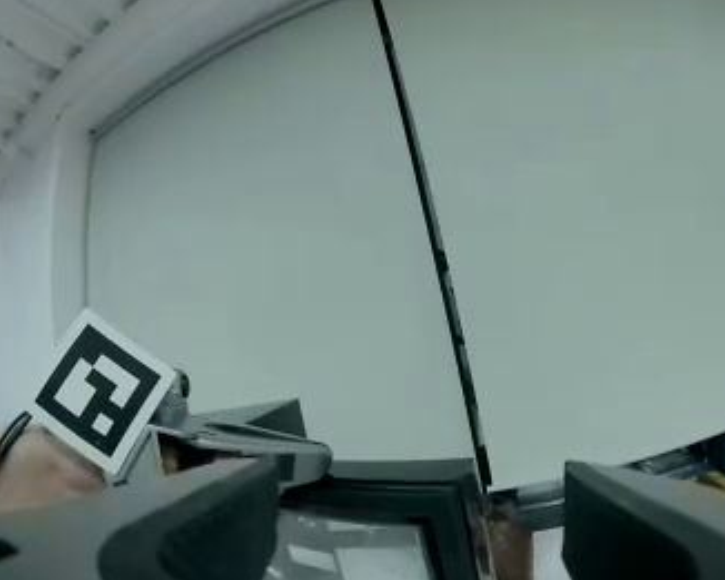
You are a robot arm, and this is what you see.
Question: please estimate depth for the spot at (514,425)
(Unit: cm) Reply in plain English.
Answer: Measured from the camera, the spot at (514,425) is 86.3 cm away.

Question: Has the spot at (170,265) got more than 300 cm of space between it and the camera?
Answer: No

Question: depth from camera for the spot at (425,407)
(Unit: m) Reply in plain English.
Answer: In camera coordinates, the spot at (425,407) has a depth of 0.995 m.

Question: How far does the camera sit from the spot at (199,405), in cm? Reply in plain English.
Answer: In this image, the depth of the spot at (199,405) is roughly 127.9 cm.

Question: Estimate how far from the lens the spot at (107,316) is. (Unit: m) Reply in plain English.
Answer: The distance from the camera to the spot at (107,316) is 1.517 m.

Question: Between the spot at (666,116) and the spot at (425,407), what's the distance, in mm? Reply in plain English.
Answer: The direct distance between the spot at (666,116) and the spot at (425,407) works out to 1252 mm.

